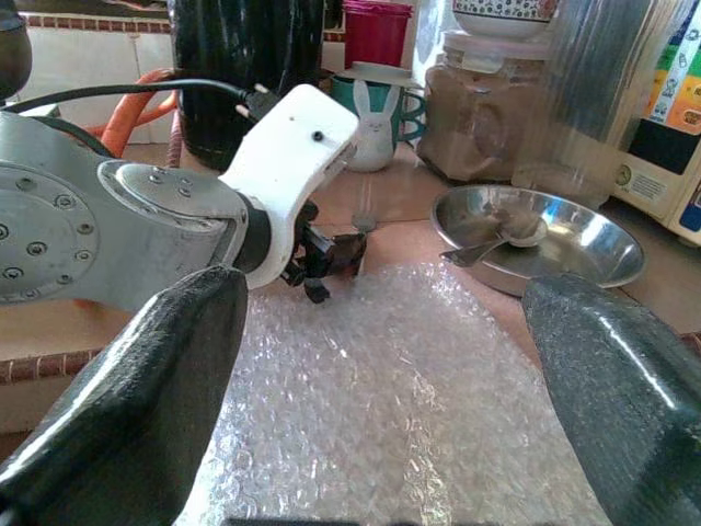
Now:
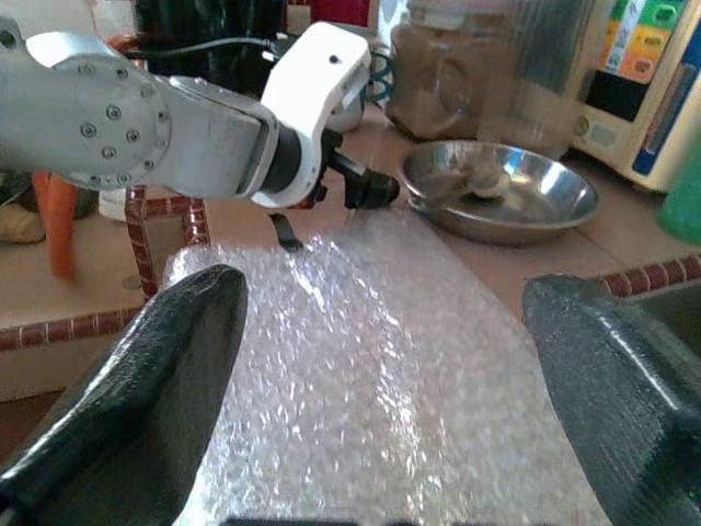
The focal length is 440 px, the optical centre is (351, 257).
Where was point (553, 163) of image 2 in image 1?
[595, 215]
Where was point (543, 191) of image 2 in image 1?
[584, 243]
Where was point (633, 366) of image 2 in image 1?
on the gripper
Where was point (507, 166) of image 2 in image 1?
[545, 214]
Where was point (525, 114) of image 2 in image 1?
[564, 160]
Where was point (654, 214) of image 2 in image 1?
out of view
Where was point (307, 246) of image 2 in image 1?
[334, 296]
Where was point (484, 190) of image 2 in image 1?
[520, 239]
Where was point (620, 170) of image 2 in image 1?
[666, 223]
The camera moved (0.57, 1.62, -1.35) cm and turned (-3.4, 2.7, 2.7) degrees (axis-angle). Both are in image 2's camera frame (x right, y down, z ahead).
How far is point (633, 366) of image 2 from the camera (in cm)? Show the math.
Same point in image 1: it moves with the camera, so can't triangulate
Depth by eye ≈ 6.3 cm
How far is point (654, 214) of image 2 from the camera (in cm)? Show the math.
Same point in image 1: out of view, so can't triangulate
Depth by eye ≈ 38.9 cm
